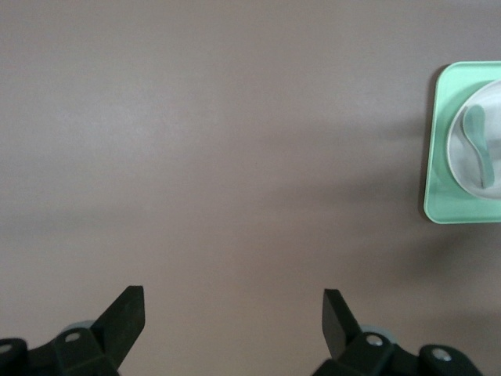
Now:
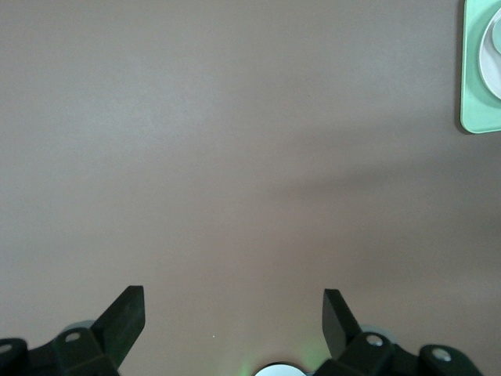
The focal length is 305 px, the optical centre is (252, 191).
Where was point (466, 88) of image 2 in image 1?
[431, 173]
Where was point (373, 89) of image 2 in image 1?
[330, 162]
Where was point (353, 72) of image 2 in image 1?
[309, 140]
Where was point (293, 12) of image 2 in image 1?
[246, 66]
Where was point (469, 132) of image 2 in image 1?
[431, 221]
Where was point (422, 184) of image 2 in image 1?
[375, 270]
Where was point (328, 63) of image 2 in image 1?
[281, 127]
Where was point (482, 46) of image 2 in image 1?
[452, 131]
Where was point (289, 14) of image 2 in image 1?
[240, 67]
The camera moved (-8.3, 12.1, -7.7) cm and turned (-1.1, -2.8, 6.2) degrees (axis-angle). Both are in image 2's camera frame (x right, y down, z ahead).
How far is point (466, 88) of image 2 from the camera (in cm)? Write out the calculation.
In image 1: (431, 173)
Lens distortion: small
Without the rotation = (431, 173) rotated by (1.1, 2.8, -6.2) degrees = (449, 146)
Shift in y = 146 - 88 = 58 px
Pixels from centre = 146 - 191 = -45 px
Depth = (focal length * move down - pixels from centre * move ahead) / shift = (305 * 12.1 - (-45) * (-7.7)) / 58 = (3690.5 - 346.5) / 58 = 3344 / 58 = 57.7 cm
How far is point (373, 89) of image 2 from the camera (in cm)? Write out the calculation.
In image 1: (330, 162)
Lens distortion: small
Without the rotation = (330, 162) rotated by (1.1, 2.8, -6.2) degrees = (342, 146)
Shift in y = 146 - 89 = 57 px
Pixels from centre = 146 - 191 = -45 px
Depth = (focal length * move down - pixels from centre * move ahead) / shift = (305 * 12.1 - (-45) * (-7.7)) / 57 = (3690.5 - 346.5) / 57 = 3344 / 57 = 58.7 cm
